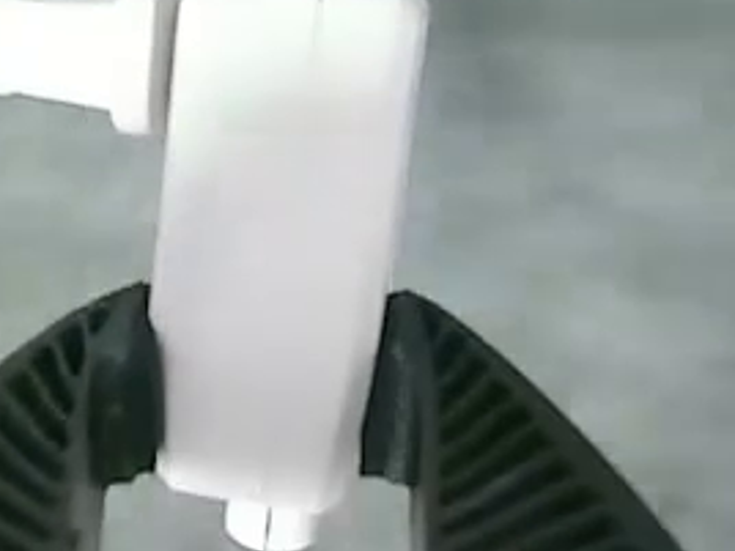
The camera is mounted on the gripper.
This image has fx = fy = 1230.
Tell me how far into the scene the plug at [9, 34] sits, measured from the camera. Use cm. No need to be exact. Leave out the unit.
12
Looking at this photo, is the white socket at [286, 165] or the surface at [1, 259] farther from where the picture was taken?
surface at [1, 259]
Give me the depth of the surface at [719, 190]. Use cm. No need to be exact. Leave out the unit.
18
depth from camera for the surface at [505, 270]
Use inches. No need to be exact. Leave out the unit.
7
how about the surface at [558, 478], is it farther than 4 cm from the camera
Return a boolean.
true
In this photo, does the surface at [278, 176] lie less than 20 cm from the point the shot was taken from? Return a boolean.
true
